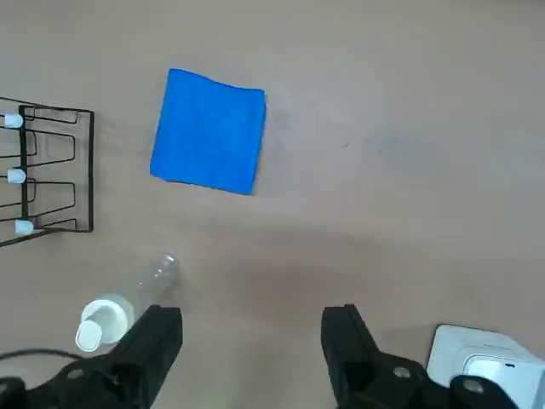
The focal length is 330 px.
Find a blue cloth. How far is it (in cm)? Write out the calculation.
Location: (209, 135)
Endpoints: (199, 184), (220, 82)
Apparent size = √((220 − 199)² + (184 − 82)²) = 104 px
True size ≈ 17.9 cm
Depth = focal length × true size / apparent size = 330 × 17.9 / 104 = 56.8 cm
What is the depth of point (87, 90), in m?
0.600
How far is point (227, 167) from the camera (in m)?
0.574
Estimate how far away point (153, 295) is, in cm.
52.4
